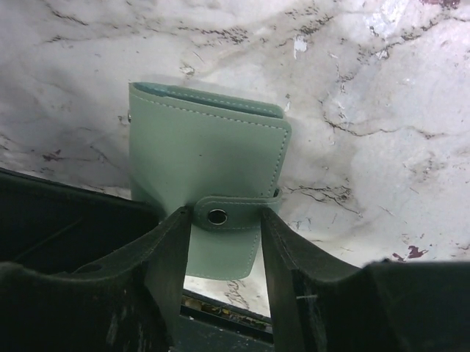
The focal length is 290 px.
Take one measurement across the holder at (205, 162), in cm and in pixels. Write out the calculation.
True span ≈ 7.9 cm
Edges: (130, 171), (278, 198)
Apparent span = √((278 - 130)² + (198 - 171)²) = 150 px
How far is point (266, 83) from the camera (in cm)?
13.4
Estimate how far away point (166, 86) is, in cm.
14.0
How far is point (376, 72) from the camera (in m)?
0.125
